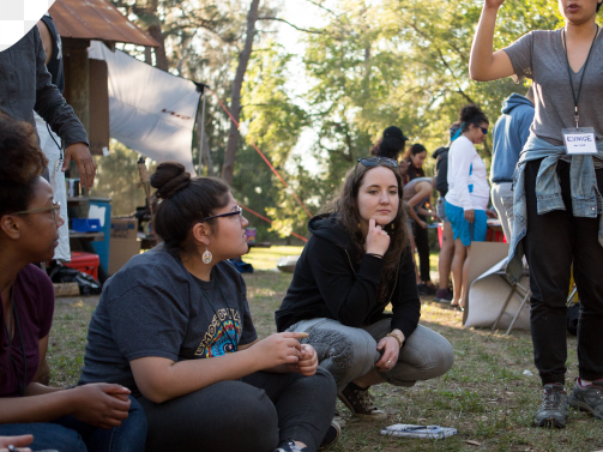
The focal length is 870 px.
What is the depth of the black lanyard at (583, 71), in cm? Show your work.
Endpoints: (597, 26), (576, 127)
Physical size ≈ 35.8 cm
Size in the image = √((597 − 576)² + (127 − 26)²) = 103 px
Depth = focal length × physical size / size in the image = 870 × 35.8 / 103 = 302.4 cm
